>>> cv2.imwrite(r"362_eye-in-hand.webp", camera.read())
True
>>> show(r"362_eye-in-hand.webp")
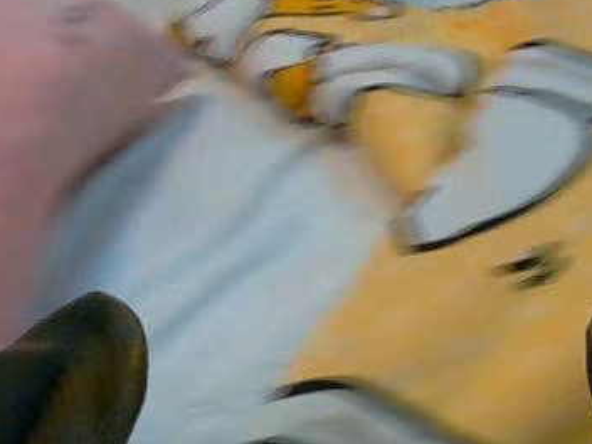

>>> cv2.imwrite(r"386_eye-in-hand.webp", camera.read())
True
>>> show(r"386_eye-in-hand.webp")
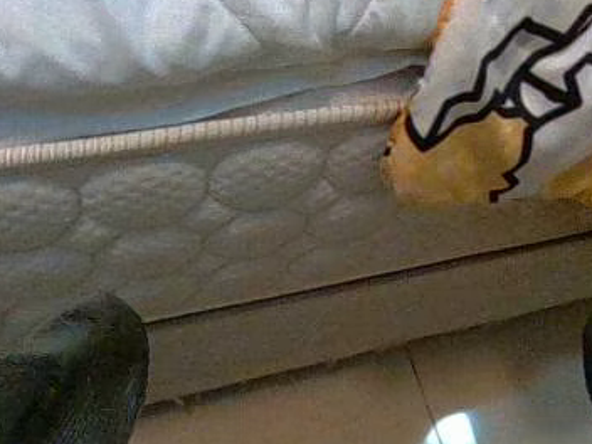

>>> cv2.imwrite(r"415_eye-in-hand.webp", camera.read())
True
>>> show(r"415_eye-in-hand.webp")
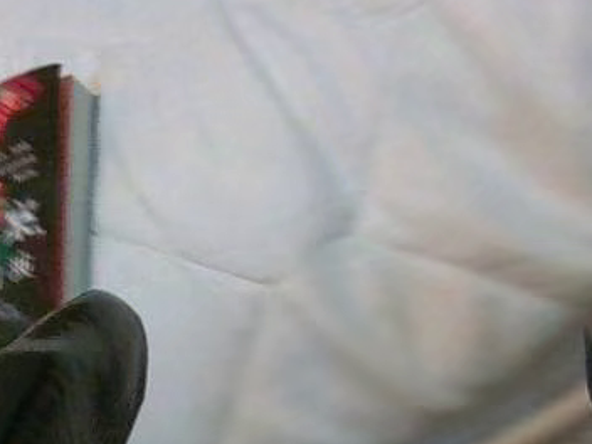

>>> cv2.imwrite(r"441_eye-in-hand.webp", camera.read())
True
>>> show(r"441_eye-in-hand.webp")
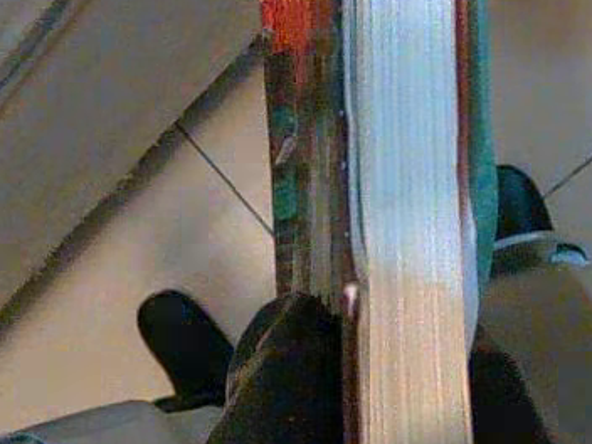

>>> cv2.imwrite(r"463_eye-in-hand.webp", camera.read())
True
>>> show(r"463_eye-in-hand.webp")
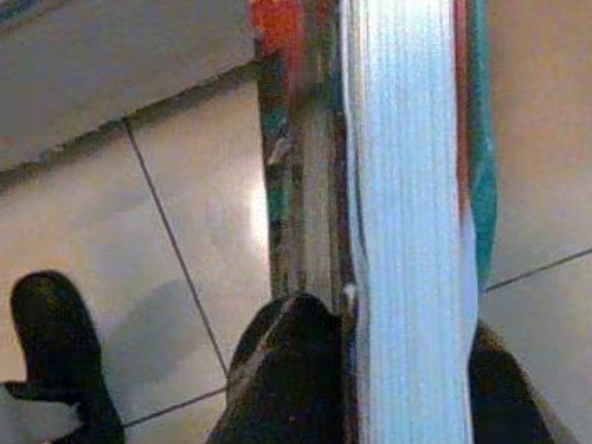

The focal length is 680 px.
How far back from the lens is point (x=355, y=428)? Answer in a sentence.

The camera is 6.3 centimeters from point (x=355, y=428).

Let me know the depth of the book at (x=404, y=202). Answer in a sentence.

The depth is 6.6 centimeters.

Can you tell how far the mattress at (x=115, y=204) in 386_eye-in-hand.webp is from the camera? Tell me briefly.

Around 36.3 centimeters.

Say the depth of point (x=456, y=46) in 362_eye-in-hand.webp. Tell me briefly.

Around 45.1 centimeters.

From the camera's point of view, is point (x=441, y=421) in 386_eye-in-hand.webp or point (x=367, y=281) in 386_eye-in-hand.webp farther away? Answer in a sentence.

The more distant is point (x=441, y=421) in 386_eye-in-hand.webp.

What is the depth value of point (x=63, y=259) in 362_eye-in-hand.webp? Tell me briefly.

Around 35.7 centimeters.

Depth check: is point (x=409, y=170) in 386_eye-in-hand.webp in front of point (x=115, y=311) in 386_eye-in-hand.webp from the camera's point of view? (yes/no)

no

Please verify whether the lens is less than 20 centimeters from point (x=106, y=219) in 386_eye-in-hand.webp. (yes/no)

no

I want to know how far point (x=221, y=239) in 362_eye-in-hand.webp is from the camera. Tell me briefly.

About 36.4 centimeters from the camera.

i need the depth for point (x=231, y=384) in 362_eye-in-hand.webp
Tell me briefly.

27.3 centimeters from the camera.

